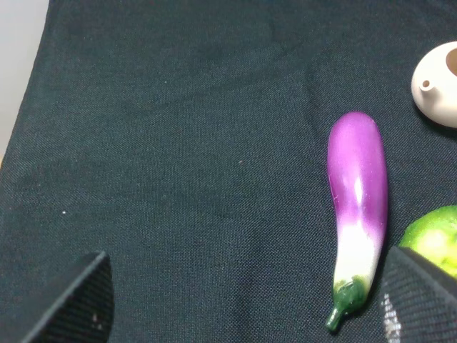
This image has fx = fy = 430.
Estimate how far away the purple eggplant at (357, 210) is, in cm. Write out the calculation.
Real size ≈ 17.8 cm
Endpoints: (356, 309), (358, 112)
Size in pixels = √((358 - 356)² + (309 - 112)²) = 197 px
Depth = focal length × real size / size in pixels = 430 × 17.8 / 197 = 38.9 cm
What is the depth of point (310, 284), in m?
0.358
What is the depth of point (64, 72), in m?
0.490
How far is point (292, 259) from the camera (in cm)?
36.9
